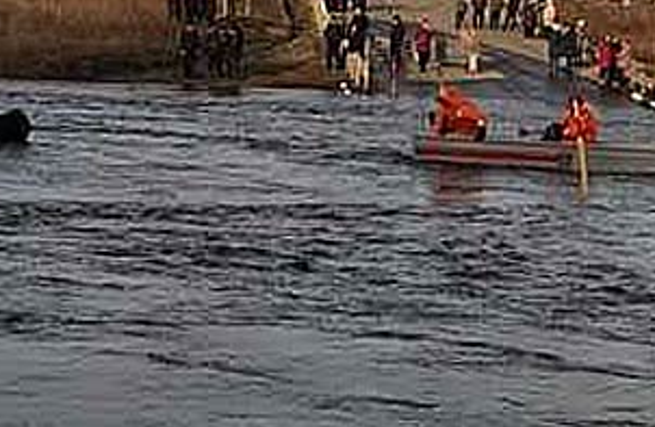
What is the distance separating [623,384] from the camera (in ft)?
50.3

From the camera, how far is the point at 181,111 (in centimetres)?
5156

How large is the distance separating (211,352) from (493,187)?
17.1 meters

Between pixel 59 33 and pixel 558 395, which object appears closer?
pixel 558 395

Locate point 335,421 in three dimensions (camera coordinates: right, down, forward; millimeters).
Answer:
(45, 1226, 13513)

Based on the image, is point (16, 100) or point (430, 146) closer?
point (430, 146)

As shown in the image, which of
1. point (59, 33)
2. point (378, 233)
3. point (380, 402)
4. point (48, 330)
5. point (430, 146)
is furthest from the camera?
point (59, 33)

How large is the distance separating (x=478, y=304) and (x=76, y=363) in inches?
205

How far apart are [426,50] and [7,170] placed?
3136 cm

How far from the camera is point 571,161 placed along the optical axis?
35.4 metres

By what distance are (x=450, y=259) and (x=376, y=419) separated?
32.7 feet

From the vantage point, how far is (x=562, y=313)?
19393mm

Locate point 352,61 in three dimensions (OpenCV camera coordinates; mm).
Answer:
(659, -4012, 60190)

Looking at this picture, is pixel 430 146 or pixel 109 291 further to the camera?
pixel 430 146

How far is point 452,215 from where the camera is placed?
93.8 feet

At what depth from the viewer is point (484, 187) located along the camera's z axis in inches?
1299

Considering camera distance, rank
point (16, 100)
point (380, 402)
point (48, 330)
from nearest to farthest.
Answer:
point (380, 402) < point (48, 330) < point (16, 100)

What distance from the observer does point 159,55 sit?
68549 millimetres

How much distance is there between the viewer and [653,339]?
17890mm

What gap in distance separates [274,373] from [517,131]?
31.4m

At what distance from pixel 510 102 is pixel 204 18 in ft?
45.4

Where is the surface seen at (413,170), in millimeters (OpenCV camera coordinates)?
(1352, -684, 35991)

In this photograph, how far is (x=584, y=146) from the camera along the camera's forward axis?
3497 cm
